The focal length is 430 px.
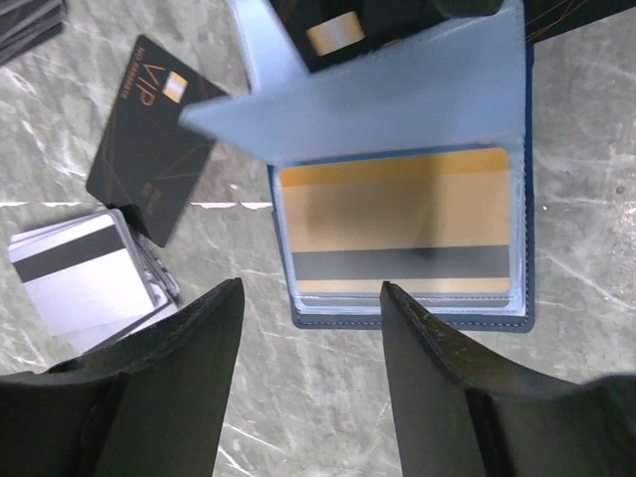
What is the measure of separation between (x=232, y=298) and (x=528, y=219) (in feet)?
0.367

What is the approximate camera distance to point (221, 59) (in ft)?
0.591

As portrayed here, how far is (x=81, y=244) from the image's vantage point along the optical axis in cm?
22.3

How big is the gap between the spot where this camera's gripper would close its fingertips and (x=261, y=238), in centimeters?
5.9

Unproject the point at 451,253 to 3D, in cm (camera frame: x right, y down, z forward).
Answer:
(5.4, 0.6, 17.1)

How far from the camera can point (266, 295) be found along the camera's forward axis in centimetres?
21.0

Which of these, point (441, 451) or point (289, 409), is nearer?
point (441, 451)

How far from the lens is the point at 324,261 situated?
192mm

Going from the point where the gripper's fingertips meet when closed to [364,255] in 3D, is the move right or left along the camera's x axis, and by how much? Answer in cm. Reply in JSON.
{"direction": "right", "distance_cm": 2.2}

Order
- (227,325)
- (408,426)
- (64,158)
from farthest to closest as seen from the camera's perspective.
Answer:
(64,158) → (227,325) → (408,426)

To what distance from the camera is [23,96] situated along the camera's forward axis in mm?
222

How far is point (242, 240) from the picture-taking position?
205 mm

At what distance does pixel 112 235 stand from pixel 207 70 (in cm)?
9.4

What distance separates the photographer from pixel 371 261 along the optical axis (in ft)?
0.604

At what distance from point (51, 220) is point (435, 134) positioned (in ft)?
0.703

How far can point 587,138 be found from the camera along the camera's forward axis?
14.5cm

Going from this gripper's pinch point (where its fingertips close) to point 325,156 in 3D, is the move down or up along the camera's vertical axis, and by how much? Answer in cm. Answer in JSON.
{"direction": "up", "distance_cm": 5.1}

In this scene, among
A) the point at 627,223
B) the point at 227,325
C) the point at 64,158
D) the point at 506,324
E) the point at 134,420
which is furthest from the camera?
the point at 64,158

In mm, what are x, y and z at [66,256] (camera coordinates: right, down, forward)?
(-134, 10, 230)

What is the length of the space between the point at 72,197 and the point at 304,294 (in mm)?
138

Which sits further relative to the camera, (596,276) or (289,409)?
(289,409)

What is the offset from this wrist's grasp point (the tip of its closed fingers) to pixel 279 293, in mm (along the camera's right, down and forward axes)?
(-16, 8, 58)

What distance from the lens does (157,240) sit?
218 millimetres

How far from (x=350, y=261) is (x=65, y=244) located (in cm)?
15.3

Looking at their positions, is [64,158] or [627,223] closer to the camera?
[627,223]

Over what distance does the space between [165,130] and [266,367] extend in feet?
0.417

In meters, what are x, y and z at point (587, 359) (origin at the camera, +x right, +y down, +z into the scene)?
(0.109, 0.049, 0.168)
